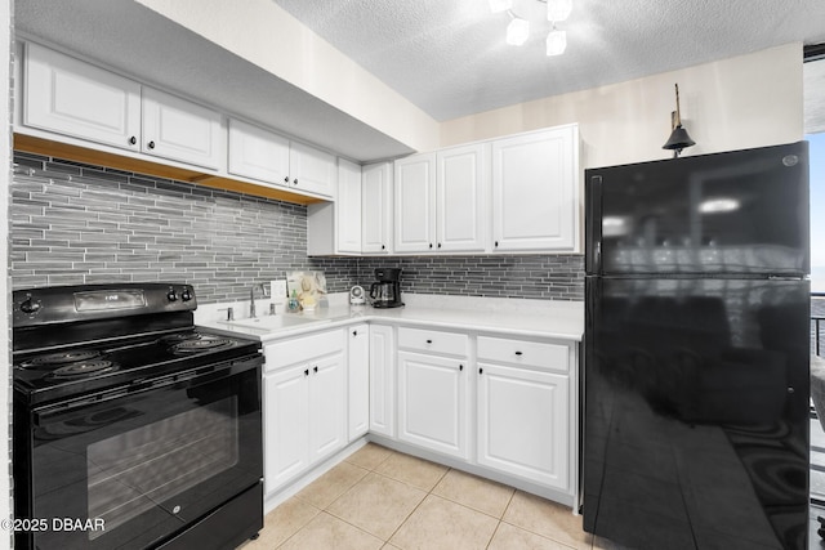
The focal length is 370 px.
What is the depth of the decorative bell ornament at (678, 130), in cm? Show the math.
Edges: (678, 84), (665, 150)
Physical span ≈ 35.9 cm
Apparent span = √((678 - 665)² + (150 - 84)²) = 67 px
Depth = focal length · physical span / apparent span = 370 · 35.9 / 67 = 198.3 cm
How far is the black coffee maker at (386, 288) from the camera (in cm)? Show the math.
Edges: (386, 267), (386, 308)
Physical span ≈ 33.0 cm
Apparent span = 308 - 267 = 41 px
Depth = focal length · physical span / apparent span = 370 · 33.0 / 41 = 297.8 cm
